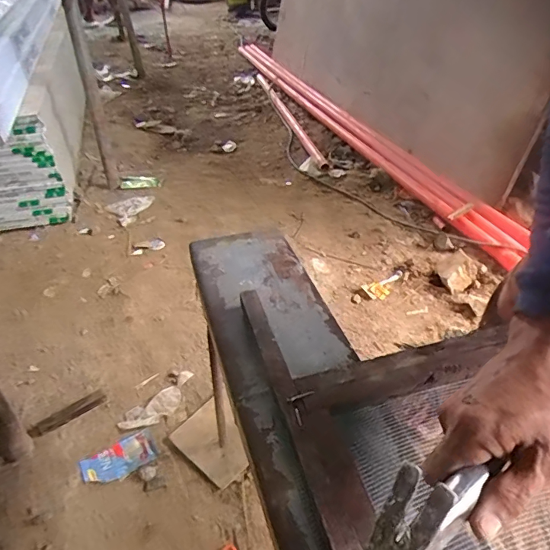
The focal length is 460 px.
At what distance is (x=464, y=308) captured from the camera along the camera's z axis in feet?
3.742

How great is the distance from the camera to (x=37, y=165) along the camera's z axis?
57.12 inches

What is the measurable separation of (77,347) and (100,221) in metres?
0.632

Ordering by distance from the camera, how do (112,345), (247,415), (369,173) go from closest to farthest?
(247,415)
(112,345)
(369,173)

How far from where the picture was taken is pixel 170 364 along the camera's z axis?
1.051m

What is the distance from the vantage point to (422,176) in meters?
1.555

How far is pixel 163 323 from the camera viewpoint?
1.153 metres

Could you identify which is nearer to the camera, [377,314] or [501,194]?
[377,314]

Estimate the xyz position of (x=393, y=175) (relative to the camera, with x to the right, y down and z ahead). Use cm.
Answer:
(43.5, -36.6, 167.6)

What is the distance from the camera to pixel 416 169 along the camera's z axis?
1585 mm

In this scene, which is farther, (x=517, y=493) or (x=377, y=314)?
(x=377, y=314)

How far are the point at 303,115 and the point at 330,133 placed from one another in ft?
0.863

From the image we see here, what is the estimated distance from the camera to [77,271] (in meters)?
1.361

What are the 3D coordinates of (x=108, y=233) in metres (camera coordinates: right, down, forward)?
(-0.561, -0.141, 1.540)

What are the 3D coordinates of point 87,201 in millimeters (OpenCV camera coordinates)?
(-708, -276, 1728)

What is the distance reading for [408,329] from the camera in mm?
1123

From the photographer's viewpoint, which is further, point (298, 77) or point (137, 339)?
point (298, 77)

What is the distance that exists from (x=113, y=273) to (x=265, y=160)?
3.013 ft

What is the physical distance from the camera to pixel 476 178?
1.409 metres

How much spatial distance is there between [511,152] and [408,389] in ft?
3.879

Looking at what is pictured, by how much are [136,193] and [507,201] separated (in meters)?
1.280

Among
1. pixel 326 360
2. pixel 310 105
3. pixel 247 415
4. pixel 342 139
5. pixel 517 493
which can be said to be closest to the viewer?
pixel 517 493

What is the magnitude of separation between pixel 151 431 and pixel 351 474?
61.6 centimetres
